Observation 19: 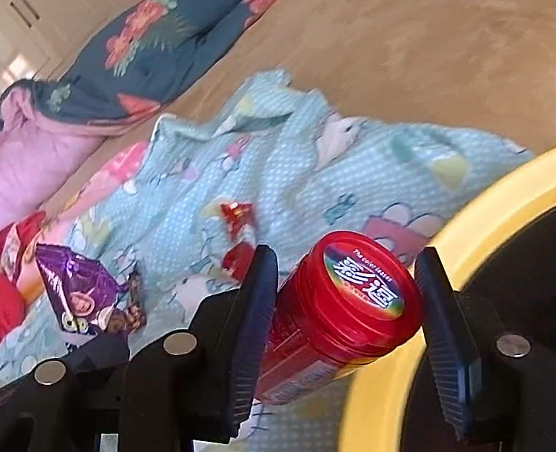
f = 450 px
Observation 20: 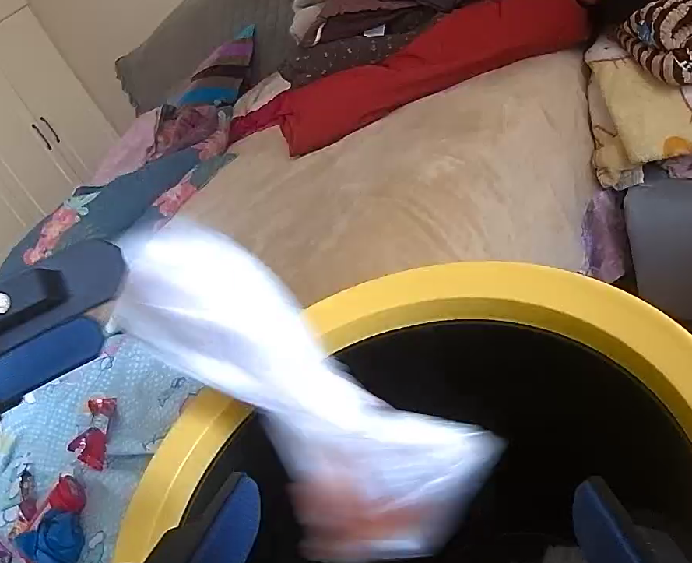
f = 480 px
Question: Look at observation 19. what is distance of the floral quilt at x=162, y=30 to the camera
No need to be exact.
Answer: 92 cm.

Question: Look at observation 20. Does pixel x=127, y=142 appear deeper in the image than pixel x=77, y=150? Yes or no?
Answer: No.

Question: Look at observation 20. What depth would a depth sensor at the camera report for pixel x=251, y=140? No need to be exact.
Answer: 123 cm.

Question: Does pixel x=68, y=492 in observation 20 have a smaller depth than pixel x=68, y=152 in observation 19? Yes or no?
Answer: Yes.

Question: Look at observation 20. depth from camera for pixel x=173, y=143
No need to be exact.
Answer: 128 cm.

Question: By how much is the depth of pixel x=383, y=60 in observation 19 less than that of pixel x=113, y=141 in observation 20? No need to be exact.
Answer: 242 cm.

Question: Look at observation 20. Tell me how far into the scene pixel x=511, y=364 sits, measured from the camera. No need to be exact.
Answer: 21 cm.

